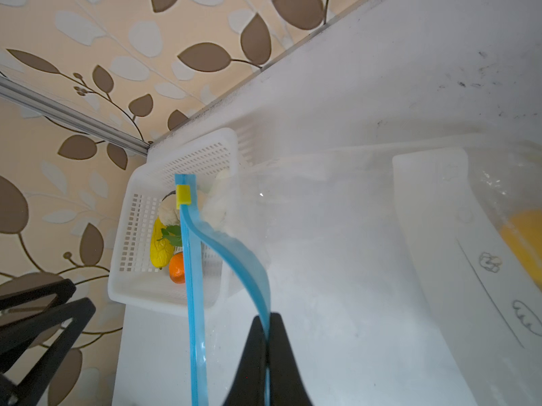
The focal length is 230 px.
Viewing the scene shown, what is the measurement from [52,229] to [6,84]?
0.344 meters

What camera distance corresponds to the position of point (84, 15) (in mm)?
413

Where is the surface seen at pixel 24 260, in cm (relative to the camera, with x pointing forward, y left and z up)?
(52.5, 57.6, -12.5)

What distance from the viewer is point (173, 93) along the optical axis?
1.955 feet

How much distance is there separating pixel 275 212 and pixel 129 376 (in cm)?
51.8

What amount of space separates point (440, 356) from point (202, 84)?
645 millimetres

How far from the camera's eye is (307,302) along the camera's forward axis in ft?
1.081

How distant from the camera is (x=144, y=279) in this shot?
1.637 ft

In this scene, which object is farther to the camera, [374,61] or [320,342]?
[374,61]

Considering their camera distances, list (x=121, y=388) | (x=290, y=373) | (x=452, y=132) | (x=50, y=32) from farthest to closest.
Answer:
(x=121, y=388) > (x=50, y=32) > (x=452, y=132) > (x=290, y=373)

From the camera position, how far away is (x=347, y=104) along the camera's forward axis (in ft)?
1.190

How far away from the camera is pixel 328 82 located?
39.3 centimetres

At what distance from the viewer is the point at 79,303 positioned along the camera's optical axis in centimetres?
19.2

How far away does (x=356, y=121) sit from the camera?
347 millimetres

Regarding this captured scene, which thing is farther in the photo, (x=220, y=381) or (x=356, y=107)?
(x=220, y=381)

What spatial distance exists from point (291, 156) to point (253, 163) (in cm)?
8.6

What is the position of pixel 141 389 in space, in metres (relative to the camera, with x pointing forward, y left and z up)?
(0.501, 0.283, -0.381)
